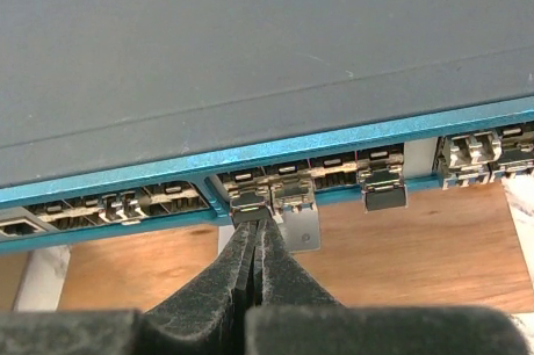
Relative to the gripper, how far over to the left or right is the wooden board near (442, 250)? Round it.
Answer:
right by 15 cm
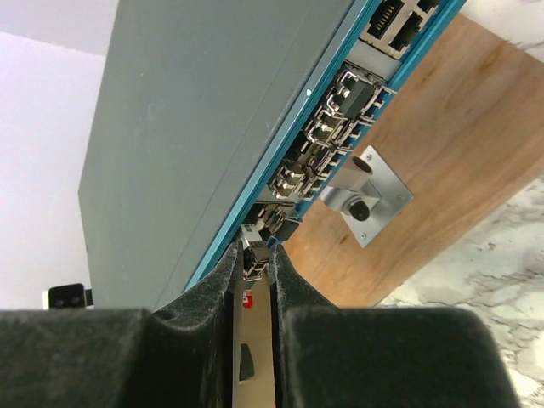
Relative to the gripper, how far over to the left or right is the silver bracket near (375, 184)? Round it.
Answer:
right by 14 cm
